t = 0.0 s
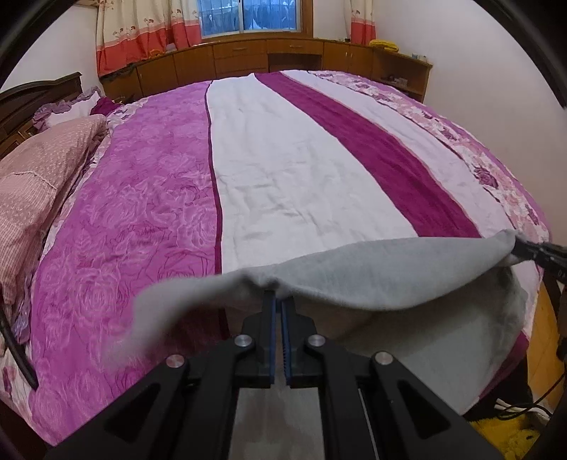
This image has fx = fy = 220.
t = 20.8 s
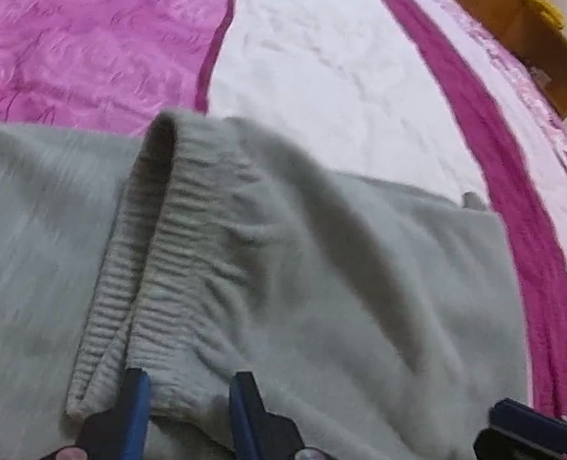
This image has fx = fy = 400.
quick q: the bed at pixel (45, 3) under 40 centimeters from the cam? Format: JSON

{"answer": true}

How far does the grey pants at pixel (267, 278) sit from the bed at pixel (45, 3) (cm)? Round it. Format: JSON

{"answer_cm": 28}

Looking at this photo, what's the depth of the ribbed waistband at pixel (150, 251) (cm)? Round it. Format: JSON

{"answer_cm": 14}

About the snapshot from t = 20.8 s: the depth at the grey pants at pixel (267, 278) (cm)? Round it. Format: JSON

{"answer_cm": 16}

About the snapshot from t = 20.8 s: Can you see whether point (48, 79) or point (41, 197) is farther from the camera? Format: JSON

{"answer": "point (48, 79)"}

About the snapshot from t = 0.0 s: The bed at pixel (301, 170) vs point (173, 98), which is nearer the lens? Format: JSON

{"answer": "bed at pixel (301, 170)"}

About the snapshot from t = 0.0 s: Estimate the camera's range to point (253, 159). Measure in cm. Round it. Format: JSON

{"answer_cm": 40}

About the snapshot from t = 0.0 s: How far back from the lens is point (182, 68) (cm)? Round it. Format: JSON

{"answer_cm": 142}

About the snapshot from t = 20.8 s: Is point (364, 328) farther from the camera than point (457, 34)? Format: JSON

{"answer": false}

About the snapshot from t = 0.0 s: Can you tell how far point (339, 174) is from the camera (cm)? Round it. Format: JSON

{"answer_cm": 36}

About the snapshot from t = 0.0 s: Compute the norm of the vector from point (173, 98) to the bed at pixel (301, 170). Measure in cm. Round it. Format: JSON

{"answer_cm": 92}

